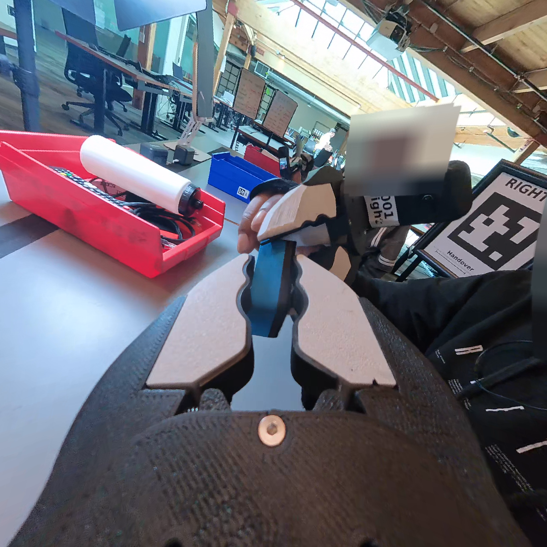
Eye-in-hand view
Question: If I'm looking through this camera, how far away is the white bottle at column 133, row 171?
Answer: 42.1 cm

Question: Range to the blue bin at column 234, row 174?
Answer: 79.7 cm

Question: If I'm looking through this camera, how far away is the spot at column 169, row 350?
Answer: 7.1 cm

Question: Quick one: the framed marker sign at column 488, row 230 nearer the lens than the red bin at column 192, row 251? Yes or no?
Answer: no

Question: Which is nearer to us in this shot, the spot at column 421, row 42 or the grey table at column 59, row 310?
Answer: the grey table at column 59, row 310

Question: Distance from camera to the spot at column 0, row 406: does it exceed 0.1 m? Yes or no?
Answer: yes

